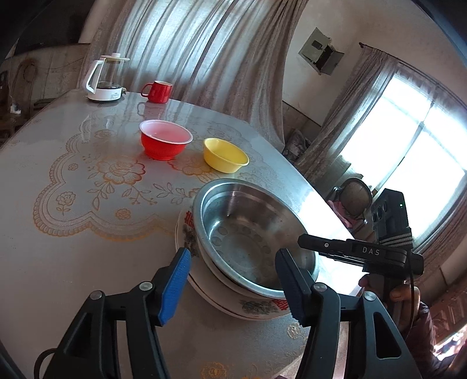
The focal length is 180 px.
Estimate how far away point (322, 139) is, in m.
2.118
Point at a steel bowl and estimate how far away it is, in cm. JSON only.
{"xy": [242, 224], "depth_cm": 27.3}
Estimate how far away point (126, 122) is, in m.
0.385
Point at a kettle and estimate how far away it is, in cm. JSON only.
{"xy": [102, 87], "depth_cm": 37.7}
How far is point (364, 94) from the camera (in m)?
1.579
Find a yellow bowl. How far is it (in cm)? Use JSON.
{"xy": [226, 161], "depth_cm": 36.6}
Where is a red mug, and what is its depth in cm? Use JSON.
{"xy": [161, 90], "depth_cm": 55.7}
